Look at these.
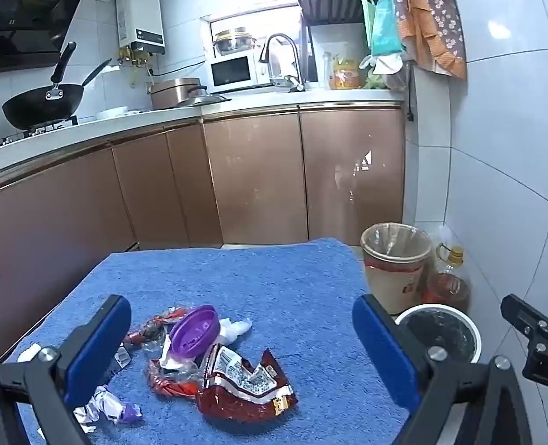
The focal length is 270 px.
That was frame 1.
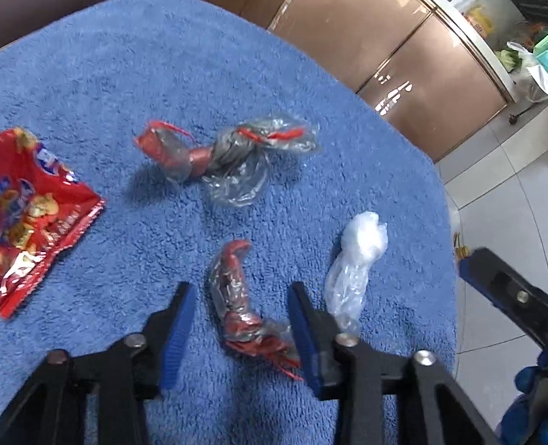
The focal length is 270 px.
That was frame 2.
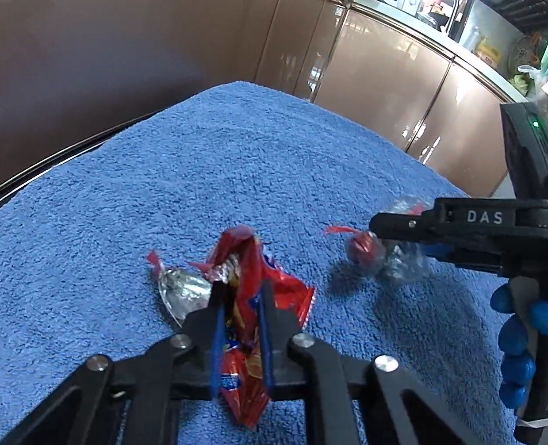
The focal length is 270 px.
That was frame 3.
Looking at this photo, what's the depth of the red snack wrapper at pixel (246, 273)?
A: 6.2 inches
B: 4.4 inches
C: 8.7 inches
B
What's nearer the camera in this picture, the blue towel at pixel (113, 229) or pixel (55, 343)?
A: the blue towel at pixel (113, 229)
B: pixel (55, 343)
B
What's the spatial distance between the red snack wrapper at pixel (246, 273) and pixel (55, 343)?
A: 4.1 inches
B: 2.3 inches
A
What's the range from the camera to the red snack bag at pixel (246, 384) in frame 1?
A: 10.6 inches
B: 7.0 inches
A
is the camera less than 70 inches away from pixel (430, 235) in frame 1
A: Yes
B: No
A
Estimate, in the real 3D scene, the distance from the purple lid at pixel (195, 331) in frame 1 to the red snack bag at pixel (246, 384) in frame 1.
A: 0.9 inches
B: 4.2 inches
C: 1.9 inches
B
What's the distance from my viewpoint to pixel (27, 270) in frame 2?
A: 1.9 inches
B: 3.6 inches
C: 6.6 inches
B
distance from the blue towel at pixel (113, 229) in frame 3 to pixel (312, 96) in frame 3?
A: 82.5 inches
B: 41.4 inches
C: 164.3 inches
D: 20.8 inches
B
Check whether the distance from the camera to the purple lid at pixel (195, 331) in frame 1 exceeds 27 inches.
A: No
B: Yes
A
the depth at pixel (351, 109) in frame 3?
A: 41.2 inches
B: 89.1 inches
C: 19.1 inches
A
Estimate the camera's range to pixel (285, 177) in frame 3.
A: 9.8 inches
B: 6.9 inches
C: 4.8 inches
A
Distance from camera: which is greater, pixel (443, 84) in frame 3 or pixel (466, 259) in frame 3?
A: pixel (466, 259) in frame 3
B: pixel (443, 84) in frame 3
B
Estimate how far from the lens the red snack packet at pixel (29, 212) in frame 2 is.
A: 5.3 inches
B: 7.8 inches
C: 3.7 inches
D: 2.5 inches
C
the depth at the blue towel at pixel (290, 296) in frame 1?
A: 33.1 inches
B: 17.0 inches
B
